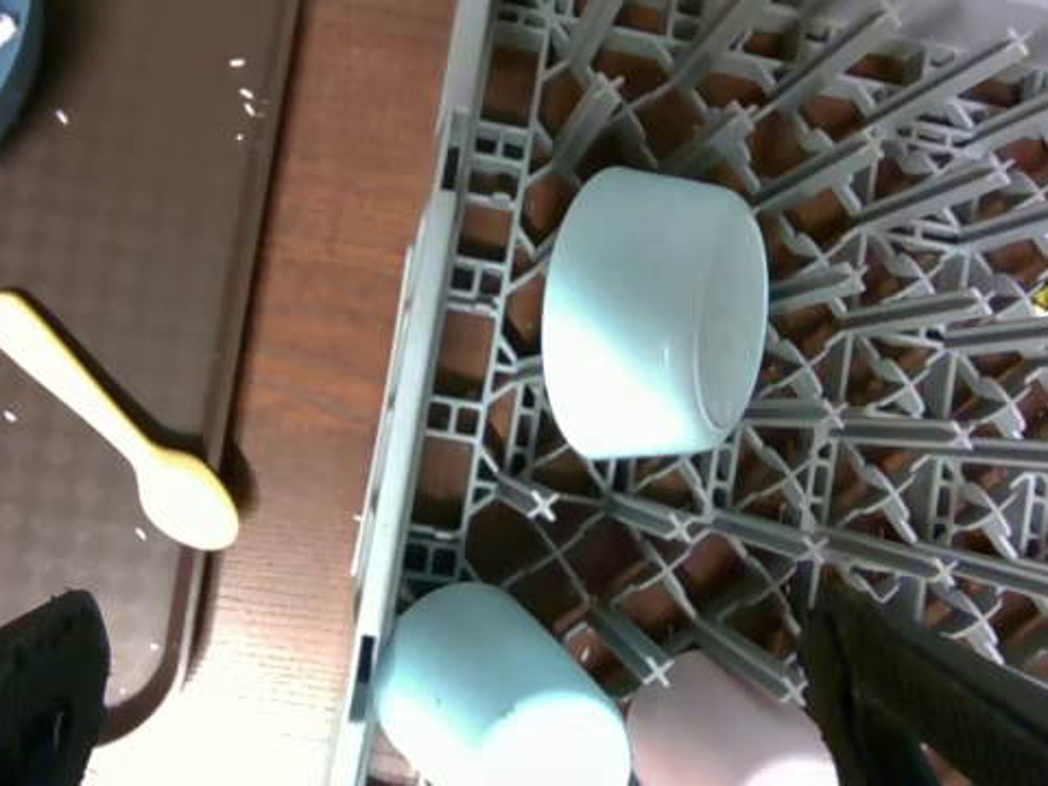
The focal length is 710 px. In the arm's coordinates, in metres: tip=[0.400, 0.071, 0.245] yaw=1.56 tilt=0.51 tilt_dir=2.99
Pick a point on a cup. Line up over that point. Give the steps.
Cup: at (653, 324)
Where the gripper would land: (408, 523)
Error right in the image: about 0.080 m
Error up in the image: about 0.068 m
Image right, in the arm's axes = (cos(yaw), sin(yaw)) = (cos(1.56), sin(1.56)) = (0.011, 1.000)
Image up, in the arm's axes = (-sin(yaw), cos(yaw)) = (-1.000, 0.011)
Move = error right * image right + error up * image up = 0.080 * (0.011, 1.000) + 0.068 * (-1.000, 0.011) = (-0.067, 0.081) m
Goal = tip + move = (0.400, 0.071) + (-0.067, 0.081) = (0.333, 0.152) m
Length of the move = sqrt((-0.067)^2 + 0.081^2) = 0.105 m
Already lined up (within 0.02 m)? 0.105 >= 0.02, so no
